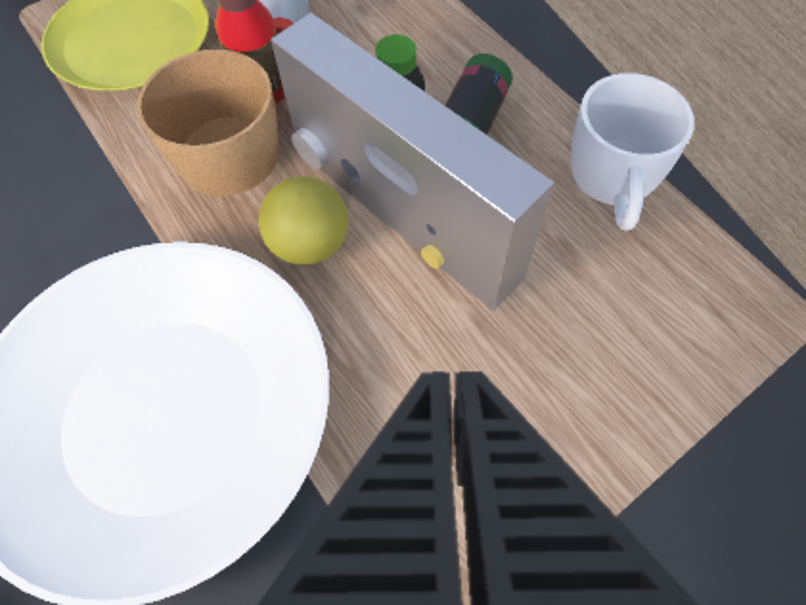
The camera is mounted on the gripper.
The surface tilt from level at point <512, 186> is 0°.
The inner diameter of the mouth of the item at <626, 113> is 7.7 centimeters.
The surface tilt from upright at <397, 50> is 90°.
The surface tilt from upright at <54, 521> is 60°.
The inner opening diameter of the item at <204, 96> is 9.6 centimeters.
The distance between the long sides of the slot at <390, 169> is 2.7 centimeters.
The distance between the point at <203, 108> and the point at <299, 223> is 18.2 centimeters.
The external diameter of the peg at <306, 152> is 3.5 centimeters.
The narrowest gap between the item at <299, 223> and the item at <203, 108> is 3.7 centimeters.
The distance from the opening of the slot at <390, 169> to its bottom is 0.6 centimeters.
